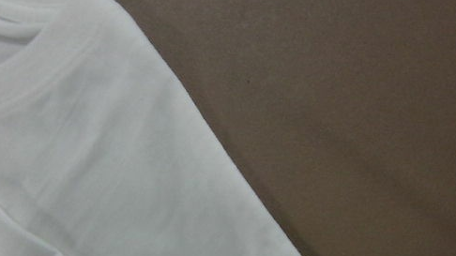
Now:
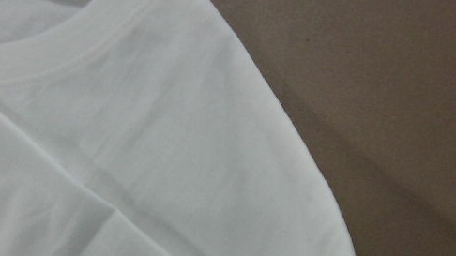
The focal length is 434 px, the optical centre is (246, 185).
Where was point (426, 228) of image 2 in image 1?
out of view
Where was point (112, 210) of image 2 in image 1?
[53, 253]
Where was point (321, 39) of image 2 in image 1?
[258, 82]
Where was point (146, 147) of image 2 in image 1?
[88, 188]
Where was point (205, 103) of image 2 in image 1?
[145, 144]
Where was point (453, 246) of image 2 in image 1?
out of view
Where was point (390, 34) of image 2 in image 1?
[324, 77]
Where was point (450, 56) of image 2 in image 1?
[381, 100]
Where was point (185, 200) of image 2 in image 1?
[126, 242]
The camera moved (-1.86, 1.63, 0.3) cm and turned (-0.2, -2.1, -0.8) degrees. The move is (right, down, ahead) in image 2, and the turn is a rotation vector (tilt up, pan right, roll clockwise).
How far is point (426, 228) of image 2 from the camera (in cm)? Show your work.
In image 1: out of view, so can't triangulate
Depth ~ 16.3 cm
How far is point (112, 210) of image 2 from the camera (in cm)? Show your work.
In image 1: (53, 253)
Lens distortion: small
Without the rotation = (53, 253) rotated by (0.2, 2.1, 0.8) degrees = (71, 248)
Shift in x = 71 - 112 = -41 px
Pixels from centre = 71 - 246 = -175 px
Depth = (focal length * move right - pixels from centre * move ahead) / shift = (434 * (-1.86) - (-175) * 0.3) / (-41) = (-807.24 - (-52.5)) / (-41) = -754.74 / (-41) = 18.4 cm
